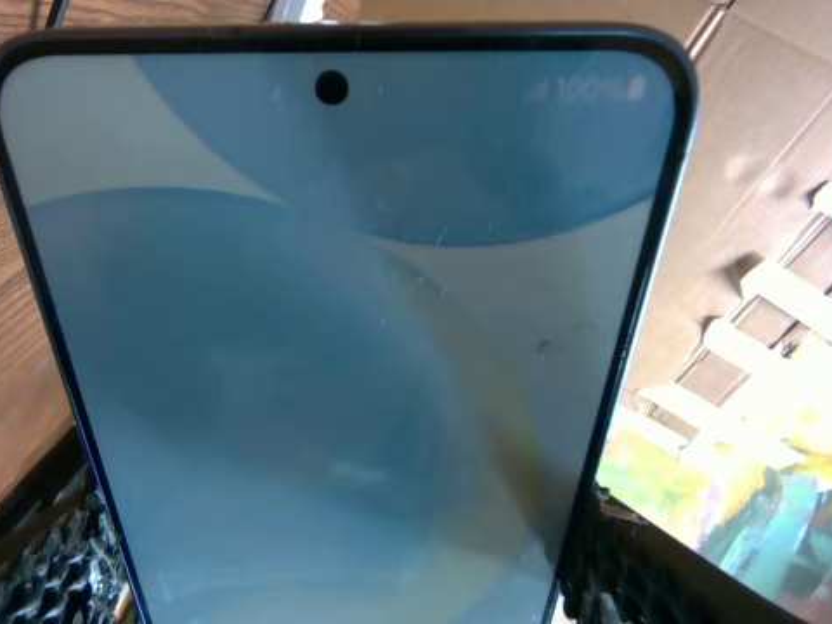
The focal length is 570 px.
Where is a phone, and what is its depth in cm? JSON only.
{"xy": [340, 210], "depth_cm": 6.4}
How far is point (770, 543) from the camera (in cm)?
113.2
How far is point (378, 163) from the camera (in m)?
0.062
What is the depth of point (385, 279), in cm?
6.8
